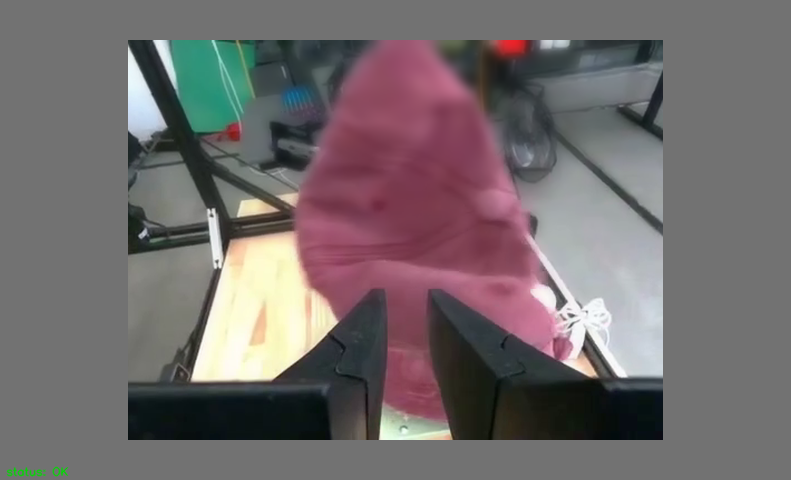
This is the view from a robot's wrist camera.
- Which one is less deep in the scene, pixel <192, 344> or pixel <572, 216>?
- Pixel <192, 344>.
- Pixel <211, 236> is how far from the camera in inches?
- 34.9 in.
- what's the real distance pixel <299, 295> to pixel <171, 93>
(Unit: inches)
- 19.7 in.
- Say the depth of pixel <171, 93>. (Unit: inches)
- 28.0 in.
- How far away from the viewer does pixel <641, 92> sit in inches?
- 136.1 in.
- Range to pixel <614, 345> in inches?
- 62.0 in.
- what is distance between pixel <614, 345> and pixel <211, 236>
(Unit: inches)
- 63.9 in.
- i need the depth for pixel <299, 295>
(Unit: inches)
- 31.4 in.
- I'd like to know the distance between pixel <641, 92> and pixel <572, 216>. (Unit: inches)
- 83.2 in.
